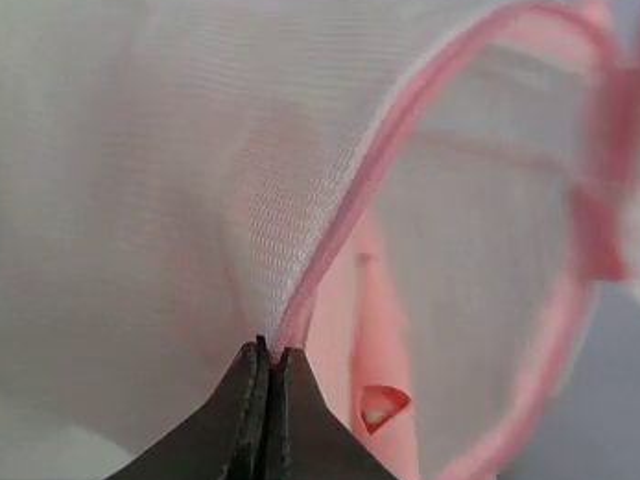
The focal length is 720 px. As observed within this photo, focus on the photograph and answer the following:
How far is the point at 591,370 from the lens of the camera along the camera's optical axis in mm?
785

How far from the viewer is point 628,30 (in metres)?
0.791

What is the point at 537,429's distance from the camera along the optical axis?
2.666 ft

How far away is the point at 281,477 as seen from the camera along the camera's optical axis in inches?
3.15

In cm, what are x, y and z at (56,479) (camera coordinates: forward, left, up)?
(29.3, 11.0, -10.0)

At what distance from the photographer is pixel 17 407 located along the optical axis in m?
0.280

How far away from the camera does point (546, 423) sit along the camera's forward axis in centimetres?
80.7

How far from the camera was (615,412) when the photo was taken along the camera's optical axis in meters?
0.771

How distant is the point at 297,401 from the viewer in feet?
0.352

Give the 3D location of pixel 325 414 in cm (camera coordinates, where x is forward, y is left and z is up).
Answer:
(10.2, -0.1, -2.5)

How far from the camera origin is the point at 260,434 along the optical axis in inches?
3.84
